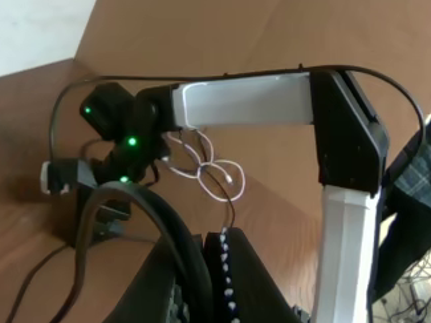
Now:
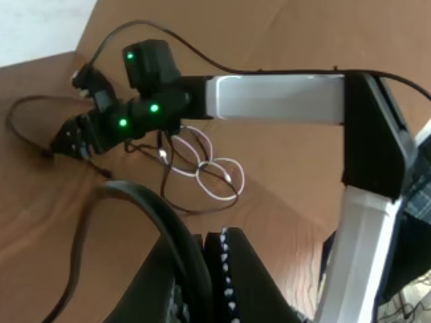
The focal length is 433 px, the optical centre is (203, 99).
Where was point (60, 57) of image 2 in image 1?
[59, 64]
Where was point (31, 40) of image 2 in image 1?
[28, 49]
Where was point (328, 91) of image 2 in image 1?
moved
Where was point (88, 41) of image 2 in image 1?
[86, 48]
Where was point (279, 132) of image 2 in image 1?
[279, 131]
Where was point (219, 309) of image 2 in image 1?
on the gripper
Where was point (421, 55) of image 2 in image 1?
[418, 48]
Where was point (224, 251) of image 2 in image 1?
on the gripper
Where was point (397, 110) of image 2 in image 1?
moved
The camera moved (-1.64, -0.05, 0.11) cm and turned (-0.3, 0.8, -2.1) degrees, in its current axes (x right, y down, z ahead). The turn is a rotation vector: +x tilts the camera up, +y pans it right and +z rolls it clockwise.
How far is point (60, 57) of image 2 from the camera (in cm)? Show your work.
Match in image 1: (59, 64)
Lens distortion: small
Corrected for the turn = (59, 64) rotated by (0.3, -0.8, 2.1) degrees = (54, 56)
Shift in x = 54 − 60 = -6 px, too small to triangulate
Estimated depth ≈ 111.7 cm
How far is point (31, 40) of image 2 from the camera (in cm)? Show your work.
Match in image 1: (28, 49)
Lens distortion: small
Corrected for the turn = (28, 49) rotated by (0.3, -0.8, 2.1) degrees = (23, 40)
Shift in x = 23 − 31 = -8 px, too small to triangulate
Estimated depth ≈ 97.6 cm
